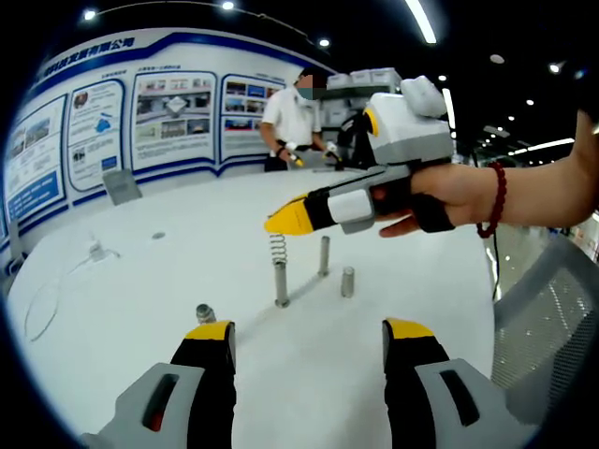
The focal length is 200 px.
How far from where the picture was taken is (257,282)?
26.0 cm

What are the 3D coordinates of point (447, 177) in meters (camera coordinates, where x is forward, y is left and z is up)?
(0.123, -0.113, 0.041)

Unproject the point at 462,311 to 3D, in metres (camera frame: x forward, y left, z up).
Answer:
(0.190, -0.216, -0.112)

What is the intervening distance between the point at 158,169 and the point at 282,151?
135.1 cm

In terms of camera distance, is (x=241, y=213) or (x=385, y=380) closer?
(x=385, y=380)

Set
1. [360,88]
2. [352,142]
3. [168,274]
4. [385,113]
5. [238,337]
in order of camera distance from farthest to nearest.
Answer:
[352,142]
[360,88]
[168,274]
[238,337]
[385,113]

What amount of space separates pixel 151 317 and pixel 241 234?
253mm

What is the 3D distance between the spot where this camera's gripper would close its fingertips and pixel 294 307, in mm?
112

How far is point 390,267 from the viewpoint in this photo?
0.984 feet

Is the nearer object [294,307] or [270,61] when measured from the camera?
[294,307]

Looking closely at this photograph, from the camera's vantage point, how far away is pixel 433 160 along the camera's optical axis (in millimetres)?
128

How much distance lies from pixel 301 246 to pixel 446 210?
25.7 centimetres

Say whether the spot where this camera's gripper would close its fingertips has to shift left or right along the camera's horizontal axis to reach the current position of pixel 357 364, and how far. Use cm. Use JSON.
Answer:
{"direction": "right", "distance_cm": 4.6}

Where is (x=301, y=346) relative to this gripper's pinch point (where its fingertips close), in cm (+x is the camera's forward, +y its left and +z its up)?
(5.5, 0.7, -5.6)

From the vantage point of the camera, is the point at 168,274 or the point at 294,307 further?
the point at 168,274

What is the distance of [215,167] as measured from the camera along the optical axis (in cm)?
207.3

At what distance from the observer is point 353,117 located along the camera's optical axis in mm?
2072

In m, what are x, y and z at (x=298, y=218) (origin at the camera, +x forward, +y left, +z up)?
(0.157, 0.005, 0.009)

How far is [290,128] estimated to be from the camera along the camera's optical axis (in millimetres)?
1431

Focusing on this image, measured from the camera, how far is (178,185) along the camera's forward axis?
1798 mm

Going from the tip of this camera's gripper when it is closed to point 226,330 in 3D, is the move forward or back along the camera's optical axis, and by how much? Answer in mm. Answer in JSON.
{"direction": "back", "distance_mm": 26}

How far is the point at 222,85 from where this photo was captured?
168.8 centimetres

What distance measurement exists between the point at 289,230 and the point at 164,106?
7.229 ft

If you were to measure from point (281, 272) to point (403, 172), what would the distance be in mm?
149

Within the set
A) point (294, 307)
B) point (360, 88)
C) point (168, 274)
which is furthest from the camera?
point (360, 88)

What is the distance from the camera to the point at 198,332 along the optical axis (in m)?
0.08

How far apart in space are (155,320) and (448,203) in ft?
1.09
